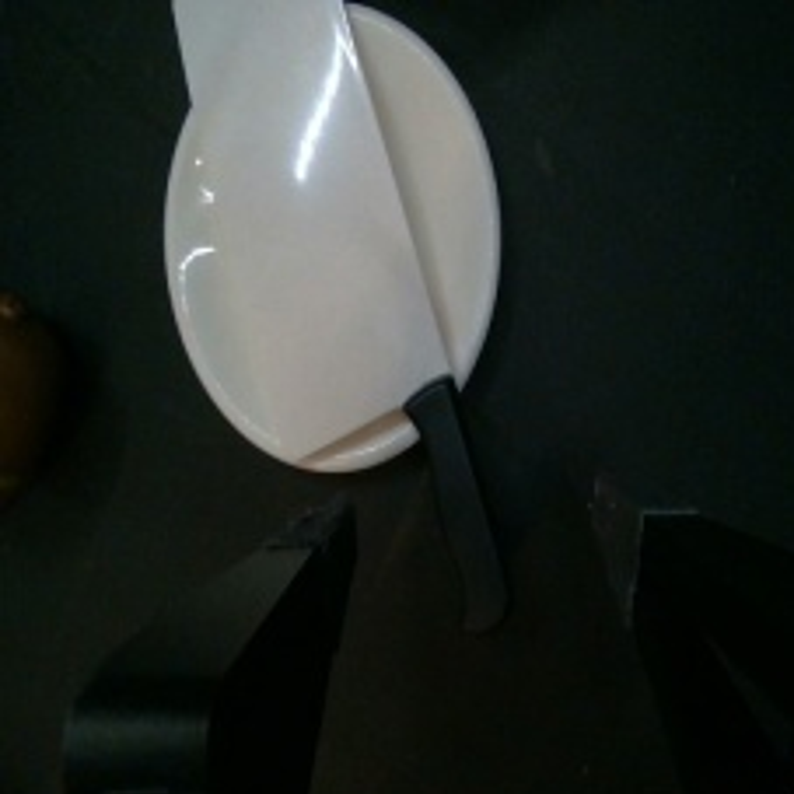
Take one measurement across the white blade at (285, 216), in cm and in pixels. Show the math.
Actual size ≈ 7.4 cm
Edge pixels: (169, 250), (394, 186)
Size in pixels = √((394 − 169)² + (250 − 186)²) = 234 px
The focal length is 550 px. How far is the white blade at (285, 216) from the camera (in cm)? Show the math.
Distance from the camera = focal length × actual size / size in pixels = 550 × 7.4 / 234 = 17.4 cm
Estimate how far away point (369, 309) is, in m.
0.17
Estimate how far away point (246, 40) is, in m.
0.17
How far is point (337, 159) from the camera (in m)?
0.17
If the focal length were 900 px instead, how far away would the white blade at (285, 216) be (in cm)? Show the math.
Distance from the camera = focal length × actual size / size in pixels = 900 × 7.4 / 234 = 28.5 cm
